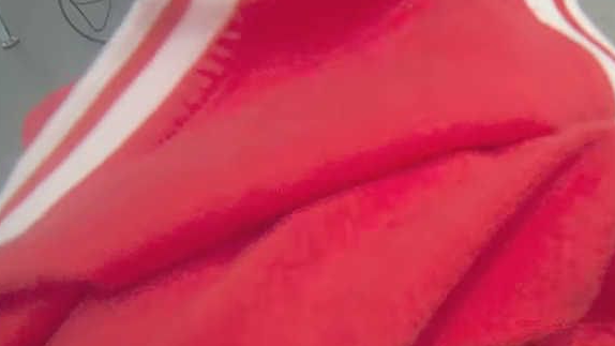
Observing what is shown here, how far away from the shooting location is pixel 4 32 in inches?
55.78

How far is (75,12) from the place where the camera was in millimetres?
1444

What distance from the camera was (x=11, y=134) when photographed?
1141mm

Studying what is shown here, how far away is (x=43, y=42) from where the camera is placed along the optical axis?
4.527ft
